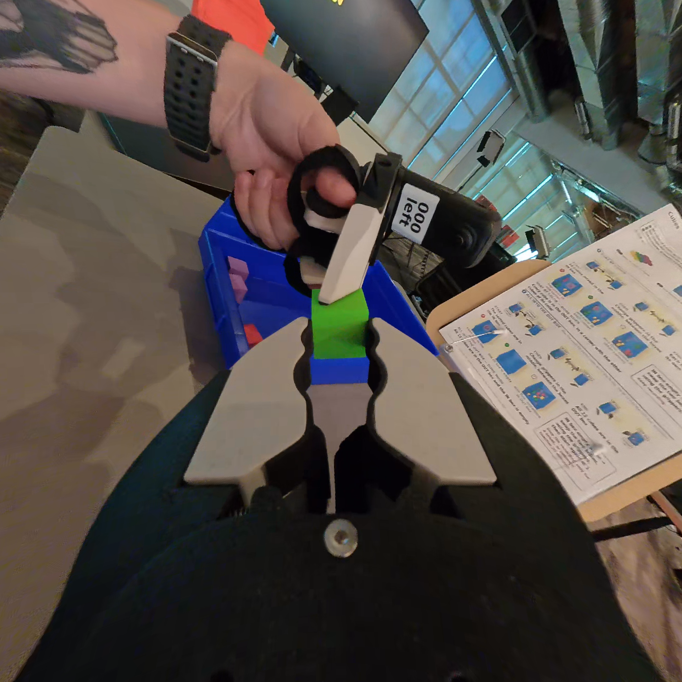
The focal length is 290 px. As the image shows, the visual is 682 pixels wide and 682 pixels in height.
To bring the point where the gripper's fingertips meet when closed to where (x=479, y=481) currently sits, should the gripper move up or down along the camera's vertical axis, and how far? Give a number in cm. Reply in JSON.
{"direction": "down", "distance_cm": 3.9}

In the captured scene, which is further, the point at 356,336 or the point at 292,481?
the point at 356,336

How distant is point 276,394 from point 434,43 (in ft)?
20.459

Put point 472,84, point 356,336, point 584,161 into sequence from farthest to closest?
point 472,84 → point 584,161 → point 356,336

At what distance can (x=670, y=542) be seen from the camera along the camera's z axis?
12.315ft

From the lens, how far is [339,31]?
2682 mm

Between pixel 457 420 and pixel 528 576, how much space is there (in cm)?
3.6

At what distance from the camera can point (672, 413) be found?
363 mm

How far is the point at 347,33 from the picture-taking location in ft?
8.902

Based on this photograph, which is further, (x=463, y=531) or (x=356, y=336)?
(x=356, y=336)

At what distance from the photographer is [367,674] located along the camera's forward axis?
0.037m

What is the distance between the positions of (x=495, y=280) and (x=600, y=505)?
33.3cm

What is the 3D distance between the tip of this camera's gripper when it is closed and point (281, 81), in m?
0.165

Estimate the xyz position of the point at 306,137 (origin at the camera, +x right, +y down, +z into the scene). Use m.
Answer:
(-0.022, -0.126, 0.178)

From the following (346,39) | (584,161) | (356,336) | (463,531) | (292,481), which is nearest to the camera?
(463,531)

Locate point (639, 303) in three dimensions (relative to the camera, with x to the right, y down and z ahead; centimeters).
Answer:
(43.8, -5.4, 42.0)

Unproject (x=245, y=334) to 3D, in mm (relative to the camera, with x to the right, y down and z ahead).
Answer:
(-94, -7, 282)

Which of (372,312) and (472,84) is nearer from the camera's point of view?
(372,312)

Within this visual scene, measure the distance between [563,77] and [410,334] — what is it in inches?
255.66

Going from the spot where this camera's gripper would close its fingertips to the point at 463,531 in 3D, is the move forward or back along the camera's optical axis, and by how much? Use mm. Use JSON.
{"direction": "back", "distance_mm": 94}

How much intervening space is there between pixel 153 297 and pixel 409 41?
4059 mm

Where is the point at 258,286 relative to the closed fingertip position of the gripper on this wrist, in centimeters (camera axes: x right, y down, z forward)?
(-12.2, -7.2, 27.8)

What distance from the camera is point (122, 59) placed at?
6.88 inches

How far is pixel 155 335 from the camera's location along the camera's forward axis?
0.908ft

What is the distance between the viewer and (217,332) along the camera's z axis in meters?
0.326

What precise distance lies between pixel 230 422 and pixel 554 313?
0.508 m

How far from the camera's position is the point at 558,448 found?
0.378m
